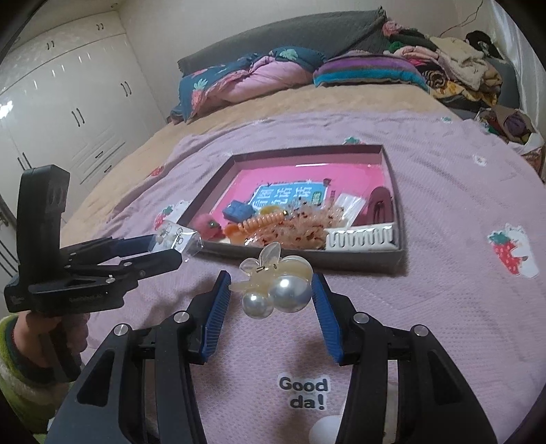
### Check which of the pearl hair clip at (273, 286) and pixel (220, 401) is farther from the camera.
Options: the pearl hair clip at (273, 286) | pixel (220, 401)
pixel (220, 401)

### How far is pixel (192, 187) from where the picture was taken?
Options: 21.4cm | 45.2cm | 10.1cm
45.2cm

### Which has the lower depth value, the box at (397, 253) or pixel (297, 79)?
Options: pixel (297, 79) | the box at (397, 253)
the box at (397, 253)

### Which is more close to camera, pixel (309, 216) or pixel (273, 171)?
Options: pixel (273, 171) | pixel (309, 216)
pixel (309, 216)

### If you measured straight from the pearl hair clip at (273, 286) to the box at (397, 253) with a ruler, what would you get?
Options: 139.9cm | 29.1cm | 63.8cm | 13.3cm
13.3cm

